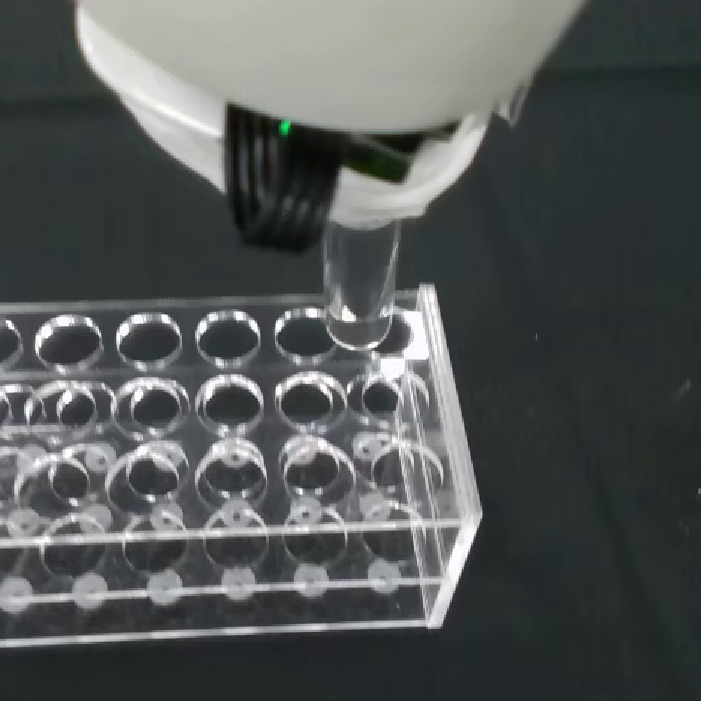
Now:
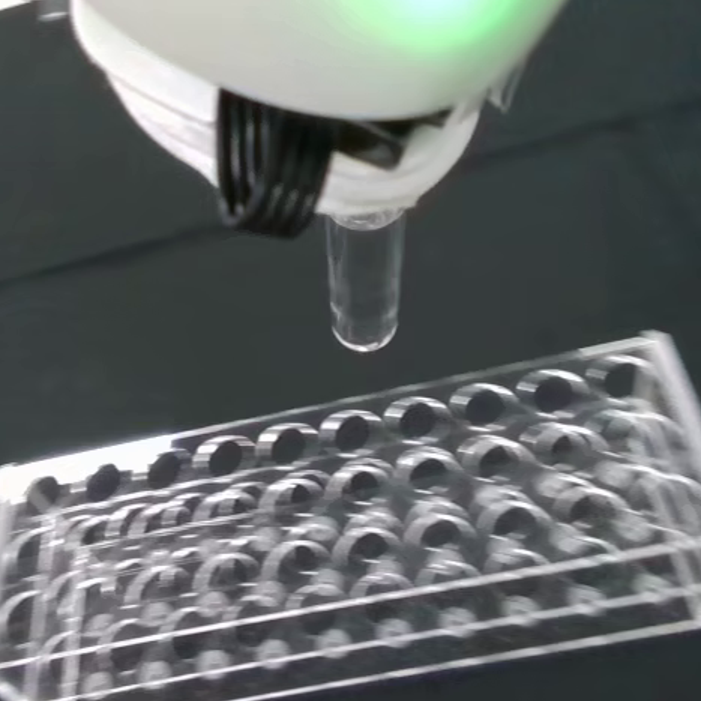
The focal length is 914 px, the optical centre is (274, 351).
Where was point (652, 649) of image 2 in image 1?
[370, 639]
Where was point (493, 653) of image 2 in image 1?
[197, 623]
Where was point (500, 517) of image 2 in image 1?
[242, 474]
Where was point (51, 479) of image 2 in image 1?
out of view
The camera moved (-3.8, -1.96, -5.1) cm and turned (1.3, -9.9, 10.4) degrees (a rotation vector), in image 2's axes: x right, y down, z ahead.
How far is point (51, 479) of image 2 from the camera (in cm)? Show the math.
In image 1: out of view, so can't triangulate
Depth ~ 41.7 cm
